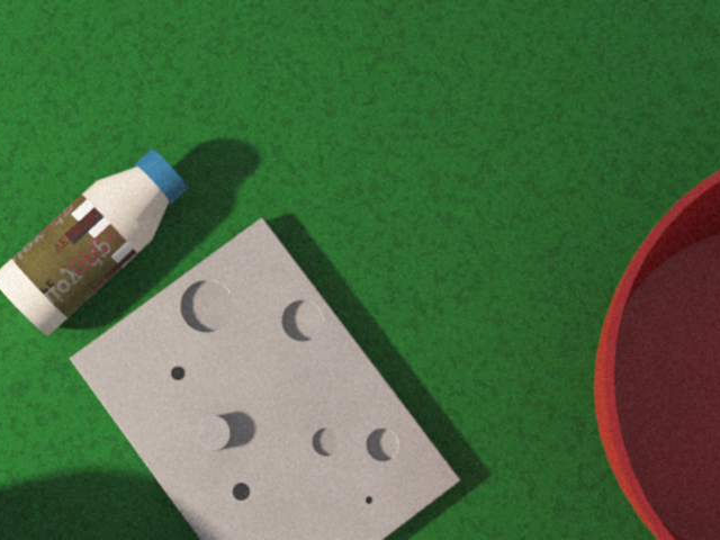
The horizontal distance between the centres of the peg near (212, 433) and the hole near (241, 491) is 0.036 meters.
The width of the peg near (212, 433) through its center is 0.019 meters.
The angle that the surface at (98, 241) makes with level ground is 20°.
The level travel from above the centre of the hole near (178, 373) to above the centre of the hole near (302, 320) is 0.076 meters.
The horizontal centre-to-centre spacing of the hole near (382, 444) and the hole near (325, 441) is 0.032 meters.
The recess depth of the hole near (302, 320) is 0.006 meters.
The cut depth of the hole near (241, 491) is 0.010 meters.
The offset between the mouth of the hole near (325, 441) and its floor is 0.004 meters.
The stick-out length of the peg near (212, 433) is 0.011 meters.
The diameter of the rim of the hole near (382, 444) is 0.018 meters.
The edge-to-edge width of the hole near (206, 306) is 0.030 meters.
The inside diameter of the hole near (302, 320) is 0.024 meters.
